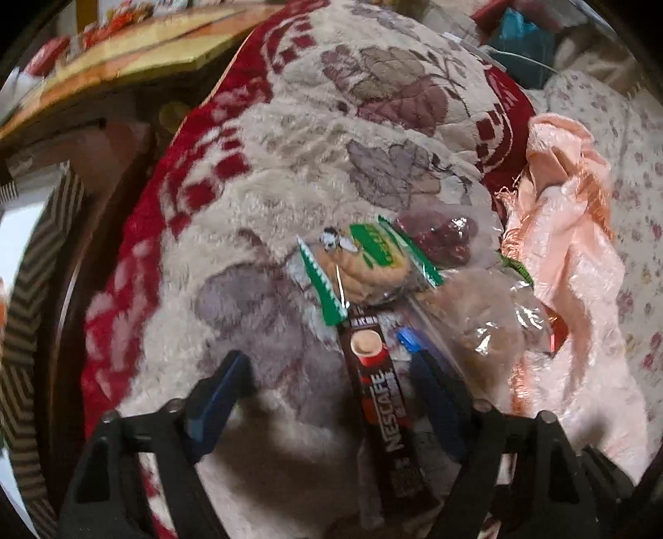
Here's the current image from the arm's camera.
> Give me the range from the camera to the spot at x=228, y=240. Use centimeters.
About 14.8 centimeters
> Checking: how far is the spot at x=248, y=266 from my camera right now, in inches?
About 5.7 inches
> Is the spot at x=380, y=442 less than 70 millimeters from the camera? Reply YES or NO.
NO
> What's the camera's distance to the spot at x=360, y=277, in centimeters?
About 12.5 centimeters
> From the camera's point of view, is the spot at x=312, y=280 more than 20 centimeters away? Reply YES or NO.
NO
